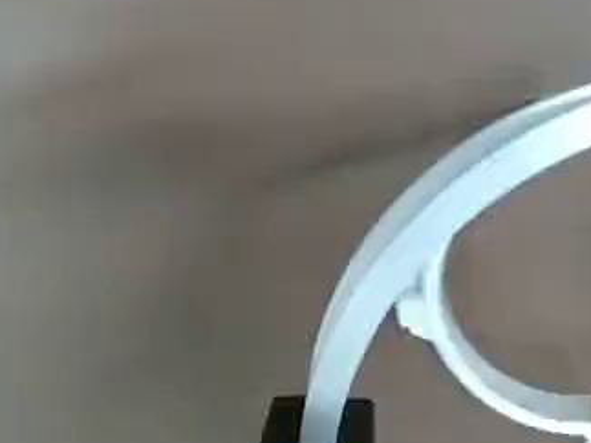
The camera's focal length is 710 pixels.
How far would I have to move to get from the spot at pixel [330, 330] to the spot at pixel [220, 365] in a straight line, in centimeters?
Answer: 19.2 cm
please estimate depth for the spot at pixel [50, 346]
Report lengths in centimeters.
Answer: 34.4 cm
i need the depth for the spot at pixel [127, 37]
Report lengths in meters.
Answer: 0.296 m
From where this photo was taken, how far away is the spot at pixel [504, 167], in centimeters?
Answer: 12.1 cm
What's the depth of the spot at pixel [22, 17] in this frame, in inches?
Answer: 12.1 in
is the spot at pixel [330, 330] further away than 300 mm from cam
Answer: no
